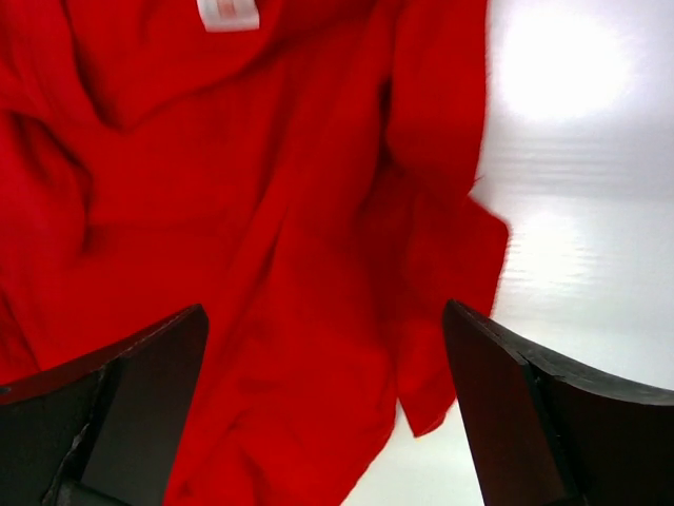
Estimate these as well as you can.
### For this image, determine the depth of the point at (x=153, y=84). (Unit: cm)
20.3 centimetres

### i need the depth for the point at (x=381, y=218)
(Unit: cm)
21.3 centimetres

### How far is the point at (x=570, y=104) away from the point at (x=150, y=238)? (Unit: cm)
22.6 centimetres

